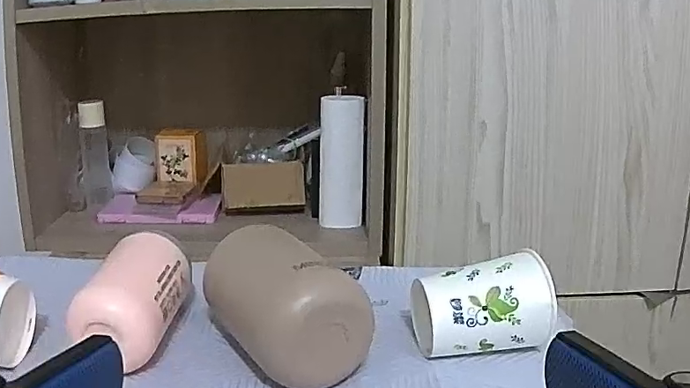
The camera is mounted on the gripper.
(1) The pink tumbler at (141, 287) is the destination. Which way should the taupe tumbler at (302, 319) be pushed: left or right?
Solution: Left.
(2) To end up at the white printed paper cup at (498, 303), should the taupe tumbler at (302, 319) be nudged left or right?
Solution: Right.
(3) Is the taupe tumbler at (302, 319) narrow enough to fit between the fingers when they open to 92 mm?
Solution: Yes.
